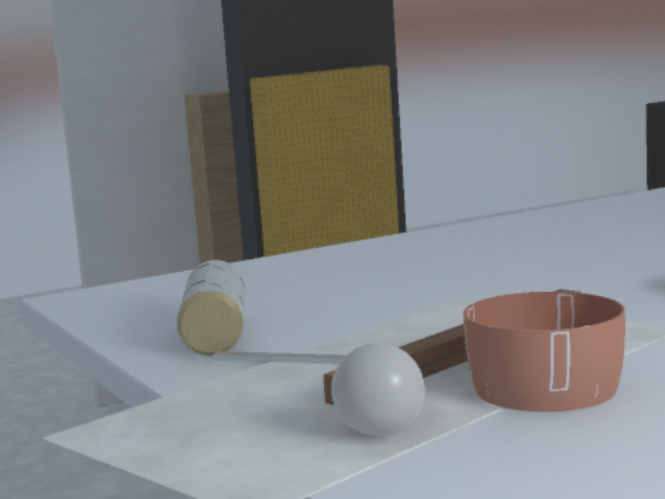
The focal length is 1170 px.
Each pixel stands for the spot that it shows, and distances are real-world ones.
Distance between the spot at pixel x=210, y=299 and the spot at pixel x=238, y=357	0.051 meters
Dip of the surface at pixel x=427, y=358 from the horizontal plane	89 deg
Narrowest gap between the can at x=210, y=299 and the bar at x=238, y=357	0.004 meters
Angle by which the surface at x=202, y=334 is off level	90 deg
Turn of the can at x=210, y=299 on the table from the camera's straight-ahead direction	3 deg
